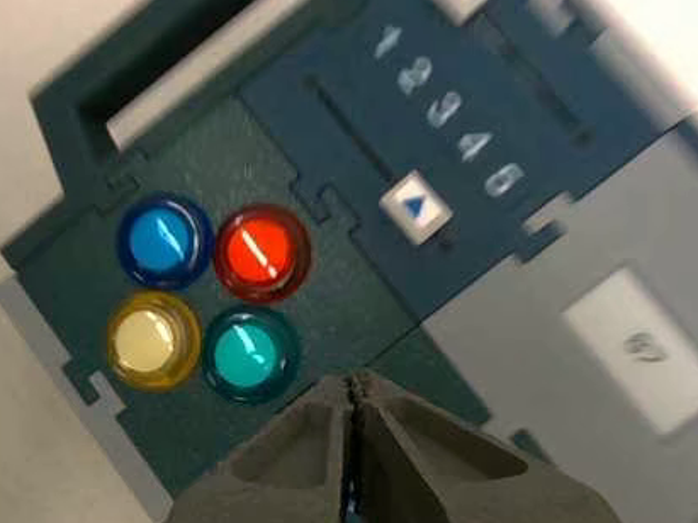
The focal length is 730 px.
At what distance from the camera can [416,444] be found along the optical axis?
0.10 meters

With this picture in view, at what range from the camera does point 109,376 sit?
243 mm

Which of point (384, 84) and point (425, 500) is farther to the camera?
point (384, 84)

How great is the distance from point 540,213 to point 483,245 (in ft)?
0.07

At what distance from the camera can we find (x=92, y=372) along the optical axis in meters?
0.24

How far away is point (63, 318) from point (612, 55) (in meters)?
0.20

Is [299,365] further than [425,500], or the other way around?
[299,365]

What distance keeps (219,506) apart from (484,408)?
0.547 feet

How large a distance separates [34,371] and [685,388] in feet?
0.89

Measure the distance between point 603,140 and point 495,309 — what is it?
65 mm

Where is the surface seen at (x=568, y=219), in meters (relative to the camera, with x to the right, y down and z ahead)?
(0.070, -0.013, 0.238)

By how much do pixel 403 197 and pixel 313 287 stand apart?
0.04 m

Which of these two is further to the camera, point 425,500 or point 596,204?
point 596,204

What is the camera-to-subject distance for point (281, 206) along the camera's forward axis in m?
0.24

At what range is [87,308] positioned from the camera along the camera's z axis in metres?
0.24

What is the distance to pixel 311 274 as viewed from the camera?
0.790 feet

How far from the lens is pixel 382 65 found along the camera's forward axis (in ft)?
0.80

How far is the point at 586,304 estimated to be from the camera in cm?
23.6

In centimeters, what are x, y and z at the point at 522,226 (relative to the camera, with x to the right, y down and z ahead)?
(5.6, -1.1, 23.8)

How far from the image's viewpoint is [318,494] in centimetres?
8.5

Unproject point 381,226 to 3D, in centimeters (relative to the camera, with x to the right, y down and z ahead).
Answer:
(1.0, -1.1, 24.1)
